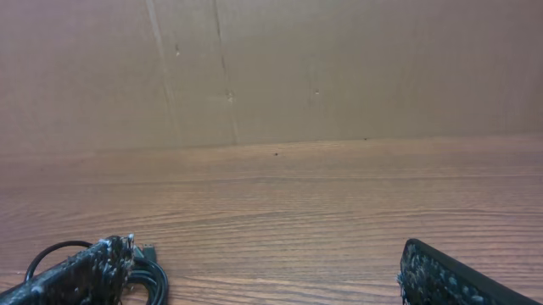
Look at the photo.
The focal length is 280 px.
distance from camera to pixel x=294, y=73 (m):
0.57
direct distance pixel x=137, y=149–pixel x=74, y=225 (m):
0.29
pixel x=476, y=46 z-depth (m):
0.51
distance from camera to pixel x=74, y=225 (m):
0.43
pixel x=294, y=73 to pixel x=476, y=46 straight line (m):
0.34
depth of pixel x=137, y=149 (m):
0.70
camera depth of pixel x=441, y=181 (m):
0.43
